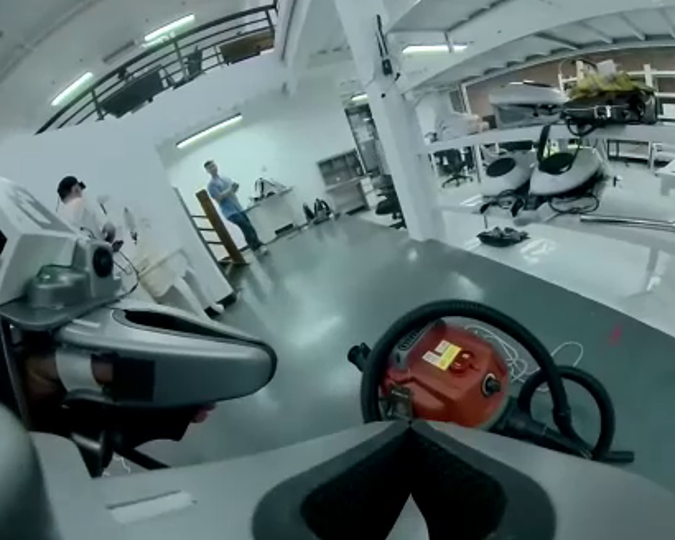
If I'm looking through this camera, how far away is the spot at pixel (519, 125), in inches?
Maybe 40.3 in.
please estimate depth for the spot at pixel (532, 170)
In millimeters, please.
Its depth is about 1040 mm.
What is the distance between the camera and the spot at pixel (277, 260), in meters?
I'd say 3.470 m.
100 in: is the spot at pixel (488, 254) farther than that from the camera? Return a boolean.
false
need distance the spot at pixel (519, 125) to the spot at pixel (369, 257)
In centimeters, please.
That's roughly 153.0 cm.
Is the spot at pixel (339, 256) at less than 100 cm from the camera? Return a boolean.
false
